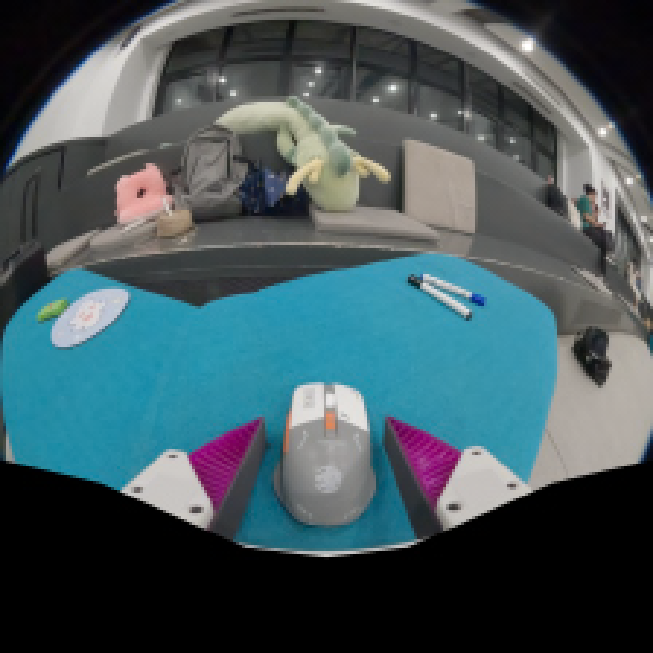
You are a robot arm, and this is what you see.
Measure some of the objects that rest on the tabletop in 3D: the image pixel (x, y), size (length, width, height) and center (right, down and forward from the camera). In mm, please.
gray computer mouse: [322, 473]; [113, 67, 43]; [-2, 88, 168] mm

